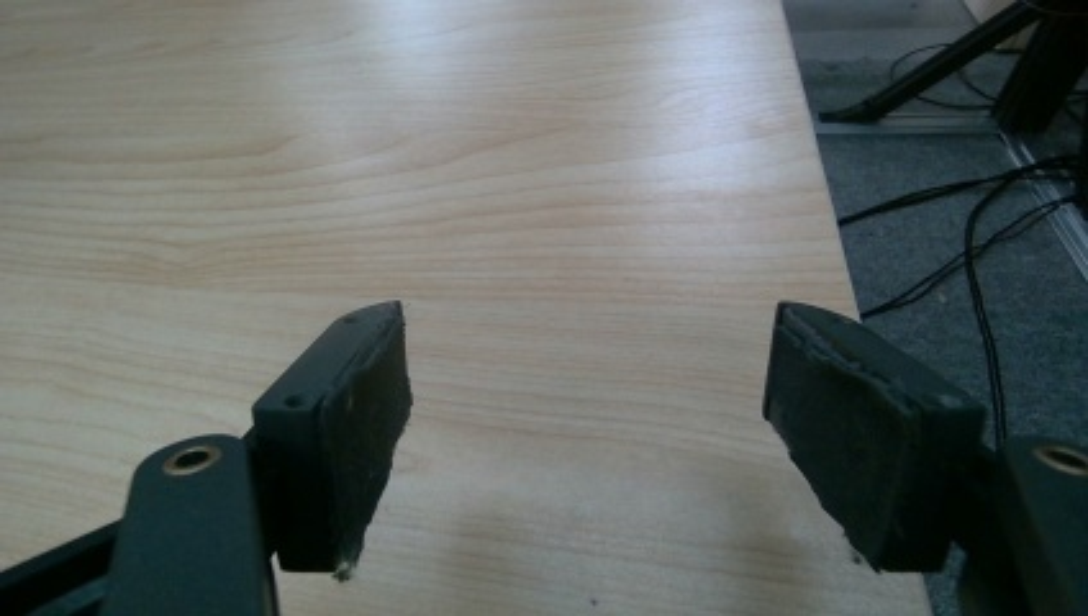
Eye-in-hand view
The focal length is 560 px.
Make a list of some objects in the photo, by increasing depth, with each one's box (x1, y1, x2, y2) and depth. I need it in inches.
black cable: [962, 177, 1016, 447], 35.4 in
black cable: [860, 198, 1075, 321], 39.2 in
black metal stand: [819, 0, 1088, 131], 40.7 in
black cable: [839, 157, 1078, 228], 41.8 in

